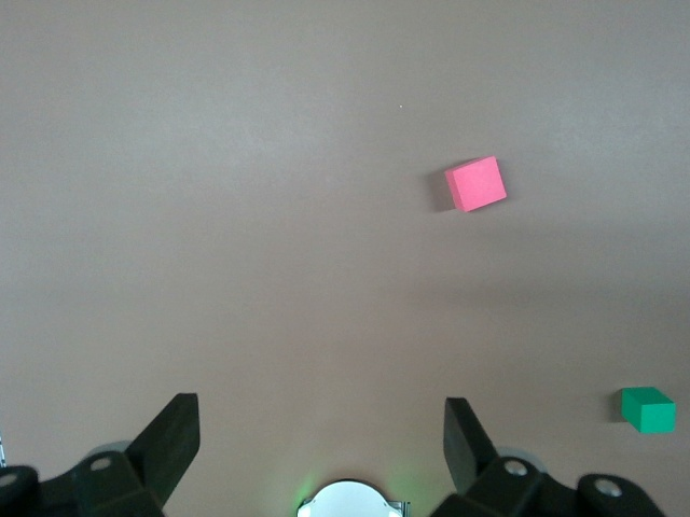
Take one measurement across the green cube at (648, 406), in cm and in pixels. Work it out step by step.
True size ≈ 7.0 cm
Edges: (648, 387), (648, 432)
Size in the image = 432 - 387 = 45 px
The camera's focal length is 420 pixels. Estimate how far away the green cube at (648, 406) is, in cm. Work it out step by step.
Distance = focal length * true size / size in the image = 420 * 7.0 / 45 = 65.3 cm
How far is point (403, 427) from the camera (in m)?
0.71
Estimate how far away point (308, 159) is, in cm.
63.0
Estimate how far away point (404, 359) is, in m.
0.69
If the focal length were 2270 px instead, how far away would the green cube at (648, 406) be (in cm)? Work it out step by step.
Distance = focal length * true size / size in the image = 2270 * 7.0 / 45 = 353.1 cm
